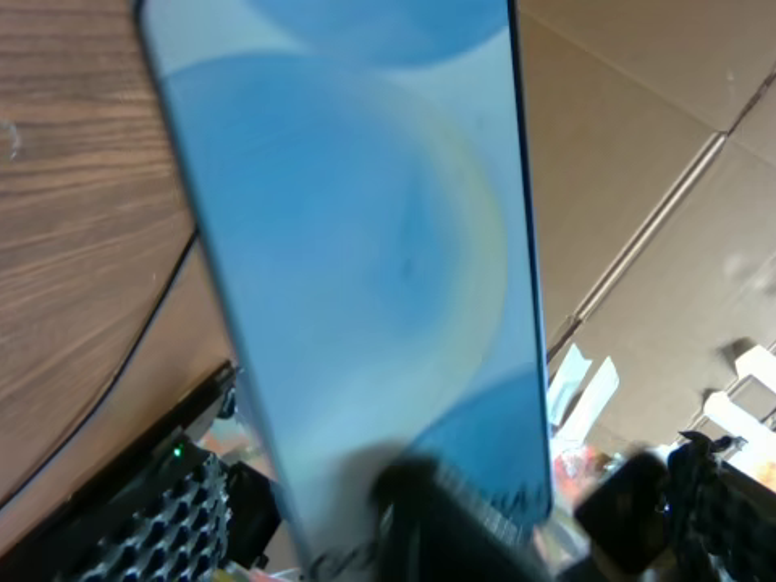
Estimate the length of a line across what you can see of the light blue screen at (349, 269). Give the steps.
Physical size ≈ 7.8 cm
Edges: (217, 285), (533, 248)
Size in the image = √((533 − 217)² + (285 − 248)²) = 318 px
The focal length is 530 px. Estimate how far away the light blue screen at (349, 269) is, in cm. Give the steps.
Distance = focal length × physical size ÷ size in the image = 530 × 7.8 ÷ 318 = 13.0 cm
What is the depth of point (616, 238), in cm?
90.3
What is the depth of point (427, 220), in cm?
12.7
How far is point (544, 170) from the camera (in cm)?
88.7
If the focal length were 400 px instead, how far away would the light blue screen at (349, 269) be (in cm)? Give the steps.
Distance = focal length × physical size ÷ size in the image = 400 × 7.8 ÷ 318 = 9.8 cm
